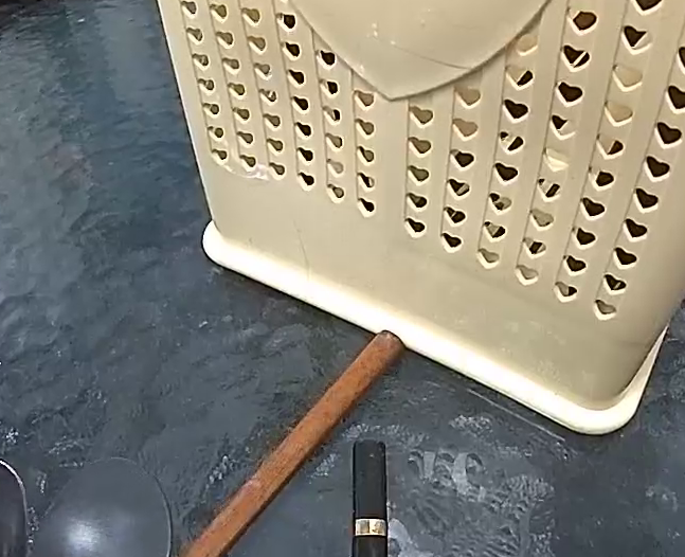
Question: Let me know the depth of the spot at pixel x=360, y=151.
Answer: 140 millimetres.

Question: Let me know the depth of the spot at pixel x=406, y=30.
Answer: 111 millimetres.

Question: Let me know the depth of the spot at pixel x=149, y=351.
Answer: 172 millimetres.

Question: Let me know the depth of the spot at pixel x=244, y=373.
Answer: 166 millimetres.

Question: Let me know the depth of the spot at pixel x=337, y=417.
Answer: 147 millimetres.

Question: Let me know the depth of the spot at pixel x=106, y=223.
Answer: 216 millimetres.

